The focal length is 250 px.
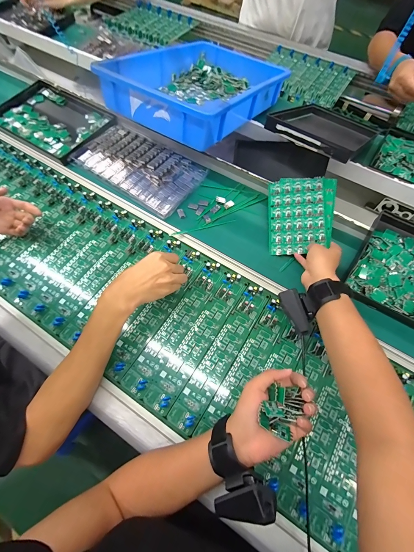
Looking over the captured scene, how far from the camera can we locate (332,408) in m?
0.402

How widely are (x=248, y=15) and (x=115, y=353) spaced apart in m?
1.244

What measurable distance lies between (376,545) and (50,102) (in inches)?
41.22

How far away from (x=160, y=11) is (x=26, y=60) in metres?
0.599

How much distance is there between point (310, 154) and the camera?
2.060 feet

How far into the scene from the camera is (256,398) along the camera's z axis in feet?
0.992

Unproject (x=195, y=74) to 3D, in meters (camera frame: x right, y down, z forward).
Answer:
(-0.032, -0.576, 0.710)

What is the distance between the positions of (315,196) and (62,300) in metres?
0.542

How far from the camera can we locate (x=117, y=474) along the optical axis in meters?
0.339

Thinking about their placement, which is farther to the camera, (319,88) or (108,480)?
(319,88)

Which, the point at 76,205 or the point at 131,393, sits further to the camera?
the point at 76,205

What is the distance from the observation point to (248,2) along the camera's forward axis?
0.905m

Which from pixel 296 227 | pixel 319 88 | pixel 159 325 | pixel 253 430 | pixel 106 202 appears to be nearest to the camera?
pixel 253 430

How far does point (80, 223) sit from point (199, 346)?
372mm

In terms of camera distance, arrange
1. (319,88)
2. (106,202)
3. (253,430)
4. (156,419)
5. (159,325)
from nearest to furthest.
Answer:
(253,430), (156,419), (159,325), (106,202), (319,88)

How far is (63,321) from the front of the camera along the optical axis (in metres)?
0.455

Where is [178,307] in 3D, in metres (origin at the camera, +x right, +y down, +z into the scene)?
(-0.053, 0.061, 0.473)

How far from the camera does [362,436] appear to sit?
9.99 inches

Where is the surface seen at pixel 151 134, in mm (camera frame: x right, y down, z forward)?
(-144, -368, 648)

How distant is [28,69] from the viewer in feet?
2.330

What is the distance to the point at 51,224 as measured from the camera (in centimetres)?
55.0

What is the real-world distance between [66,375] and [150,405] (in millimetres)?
136

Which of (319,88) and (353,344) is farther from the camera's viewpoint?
(319,88)
